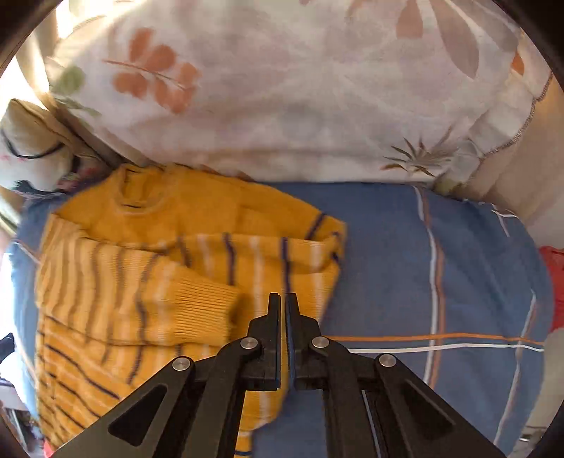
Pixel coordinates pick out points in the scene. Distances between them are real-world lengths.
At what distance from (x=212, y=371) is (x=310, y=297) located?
0.089 meters

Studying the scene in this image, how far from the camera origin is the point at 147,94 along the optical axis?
0.121 m

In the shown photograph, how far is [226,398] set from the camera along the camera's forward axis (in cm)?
5.3

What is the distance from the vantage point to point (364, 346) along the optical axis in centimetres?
13.7

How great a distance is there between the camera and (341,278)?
16.3 cm

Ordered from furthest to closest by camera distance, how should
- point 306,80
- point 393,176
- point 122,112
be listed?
point 393,176, point 122,112, point 306,80

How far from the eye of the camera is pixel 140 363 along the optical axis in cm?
12.2

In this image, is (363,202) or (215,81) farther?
(363,202)

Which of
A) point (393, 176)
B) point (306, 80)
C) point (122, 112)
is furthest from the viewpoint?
point (393, 176)

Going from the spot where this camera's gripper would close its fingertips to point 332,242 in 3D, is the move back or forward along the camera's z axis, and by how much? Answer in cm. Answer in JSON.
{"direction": "forward", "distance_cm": 2.6}

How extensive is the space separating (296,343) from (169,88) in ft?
0.609

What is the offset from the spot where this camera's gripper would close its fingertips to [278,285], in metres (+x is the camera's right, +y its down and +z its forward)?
(-0.002, -0.006, 0.015)

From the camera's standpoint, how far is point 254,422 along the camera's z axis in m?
0.109

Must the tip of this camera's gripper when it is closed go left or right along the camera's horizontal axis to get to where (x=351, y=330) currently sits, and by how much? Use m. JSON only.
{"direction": "right", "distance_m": 0.052}

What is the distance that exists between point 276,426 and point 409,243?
0.184 m

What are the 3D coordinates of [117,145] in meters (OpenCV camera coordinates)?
(-0.206, -0.122, 0.200)

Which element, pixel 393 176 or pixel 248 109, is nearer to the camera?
pixel 248 109

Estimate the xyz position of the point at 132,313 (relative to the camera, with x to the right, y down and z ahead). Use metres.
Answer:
(-0.119, 0.059, 0.139)

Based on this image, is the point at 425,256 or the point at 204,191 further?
the point at 204,191

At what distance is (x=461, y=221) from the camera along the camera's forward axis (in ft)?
0.554

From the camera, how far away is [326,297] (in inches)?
5.58

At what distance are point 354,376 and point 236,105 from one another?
0.578ft

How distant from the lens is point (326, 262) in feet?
0.495

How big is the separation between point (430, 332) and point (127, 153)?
0.382 metres

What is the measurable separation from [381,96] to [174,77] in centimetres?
14.9

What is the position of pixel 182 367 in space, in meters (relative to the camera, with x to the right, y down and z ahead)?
(-0.035, 0.046, 0.064)

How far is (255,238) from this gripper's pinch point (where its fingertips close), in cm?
5.1
